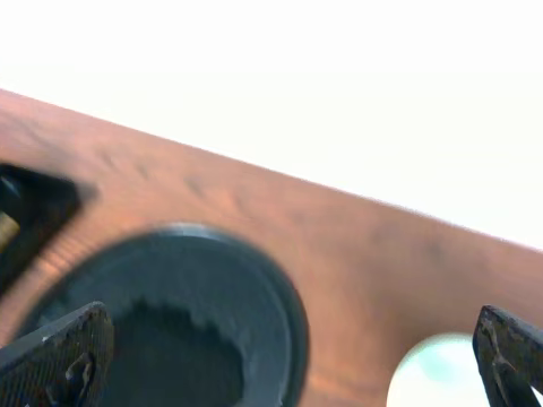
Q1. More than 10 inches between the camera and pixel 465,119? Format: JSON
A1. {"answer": true}

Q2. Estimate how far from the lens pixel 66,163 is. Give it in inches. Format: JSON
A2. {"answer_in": 28.1}

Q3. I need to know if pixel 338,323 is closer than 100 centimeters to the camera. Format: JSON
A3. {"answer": true}

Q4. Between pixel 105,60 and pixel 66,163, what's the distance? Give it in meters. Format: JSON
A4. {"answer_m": 0.208}

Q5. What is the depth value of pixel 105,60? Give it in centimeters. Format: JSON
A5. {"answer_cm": 67.9}

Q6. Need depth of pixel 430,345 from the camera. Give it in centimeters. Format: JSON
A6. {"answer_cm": 44.9}

